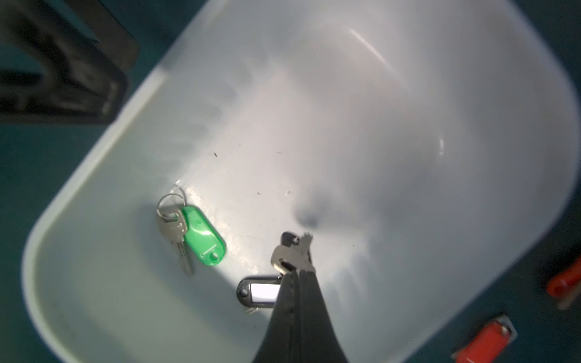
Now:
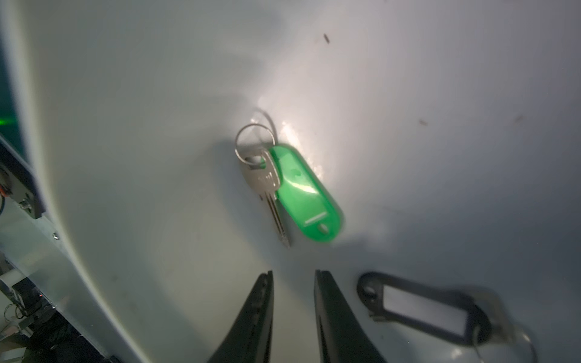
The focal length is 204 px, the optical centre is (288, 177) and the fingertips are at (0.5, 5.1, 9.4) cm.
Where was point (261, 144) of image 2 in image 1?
[175, 205]
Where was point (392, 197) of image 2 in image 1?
[250, 233]
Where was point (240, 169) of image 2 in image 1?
[157, 223]
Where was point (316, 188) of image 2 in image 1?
[210, 230]
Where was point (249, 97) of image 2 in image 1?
[170, 179]
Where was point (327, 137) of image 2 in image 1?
[216, 200]
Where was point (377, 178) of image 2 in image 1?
[243, 222]
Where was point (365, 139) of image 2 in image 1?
[235, 201]
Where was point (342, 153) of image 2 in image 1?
[224, 209]
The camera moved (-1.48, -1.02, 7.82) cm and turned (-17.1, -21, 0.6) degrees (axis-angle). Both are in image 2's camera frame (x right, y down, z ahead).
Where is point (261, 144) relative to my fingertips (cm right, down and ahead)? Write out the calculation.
In image 1: (175, 205)
Lens distortion: small
Corrected for the turn = (175, 205) rotated by (17.1, 21, -0.6) degrees = (260, 144)
Shift in x = 260 - 261 = -1 px, too small to triangulate
Depth ~ 9.4 cm
Right of the camera = (x - centre x) * depth / focal length = (261 - 288) * 9.4 / 204 = -1.2 cm
Down from the camera = (y - centre y) * depth / focal length = (144 - 177) * 9.4 / 204 = -1.5 cm
From the fingertips = (right, down, depth) - fingertips = (-1.2, -1.5, 9.4) - (0.5, 5.1, 9.4) = (-1.7, -6.6, 0.0) cm
Between the fingers? no
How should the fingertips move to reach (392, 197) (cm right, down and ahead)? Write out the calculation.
In image 1: (250, 233)
Lens distortion: small
Corrected for the turn = (250, 233) rotated by (17.1, 21, -0.6) degrees = (326, 170)
Shift in x = 326 - 392 = -66 px
Pixels from centre = 326 - 288 = 38 px
Depth = (focal length * move right - pixels from centre * move ahead) / shift = (204 * (-1.48) - 38 * 7.82) / (-66) = (-301.92 - 297.16) / (-66) = -599.08 / (-66) = 9.1 cm
Right of the camera = (x - centre x) * depth / focal length = (392 - 288) * 9.1 / 204 = 4.6 cm
Down from the camera = (y - centre y) * depth / focal length = (197 - 177) * 9.1 / 204 = 0.9 cm
From the fingertips = (right, down, depth) - fingertips = (4.6, 0.9, 9.1) - (0.5, 5.1, 9.4) = (4.1, -4.2, -0.3) cm
Between the fingers? no
